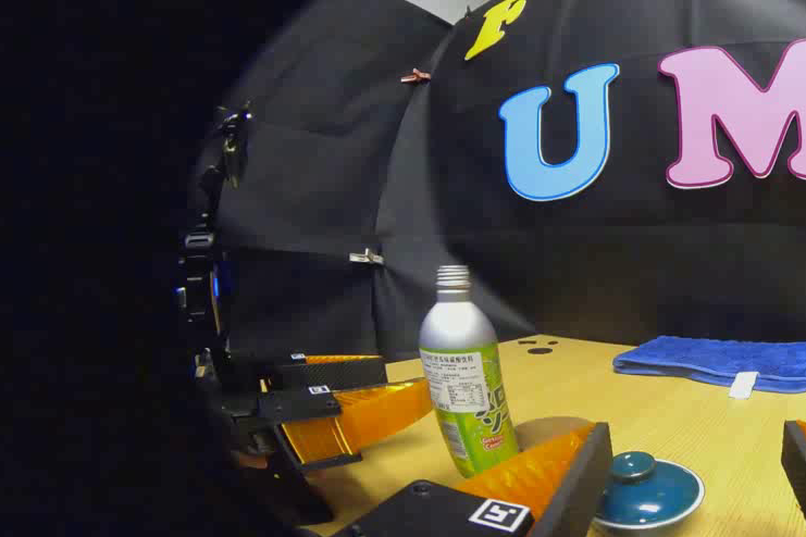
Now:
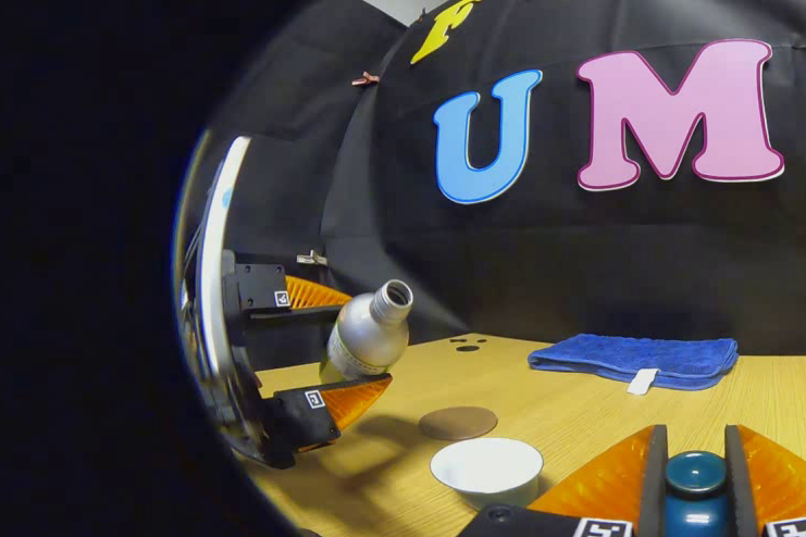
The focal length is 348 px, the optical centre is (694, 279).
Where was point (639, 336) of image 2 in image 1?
[724, 338]
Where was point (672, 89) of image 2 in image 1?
[762, 86]
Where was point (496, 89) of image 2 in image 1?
[569, 83]
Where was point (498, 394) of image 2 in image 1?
[592, 401]
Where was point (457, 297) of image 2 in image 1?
[525, 297]
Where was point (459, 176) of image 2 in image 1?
[532, 173]
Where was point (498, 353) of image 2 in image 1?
[574, 356]
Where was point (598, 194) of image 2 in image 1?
[688, 192]
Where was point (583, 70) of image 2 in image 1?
[665, 64]
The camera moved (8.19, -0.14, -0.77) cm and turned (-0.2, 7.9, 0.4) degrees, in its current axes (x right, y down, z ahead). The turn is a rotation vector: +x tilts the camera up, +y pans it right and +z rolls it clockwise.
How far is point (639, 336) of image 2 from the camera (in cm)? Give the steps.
In image 1: (724, 338)
Lens distortion: too large to triangulate
Depth ≈ 69.2 cm
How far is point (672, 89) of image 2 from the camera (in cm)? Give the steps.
In image 1: (762, 86)
Lens distortion: too large to triangulate
Depth ≈ 54.1 cm
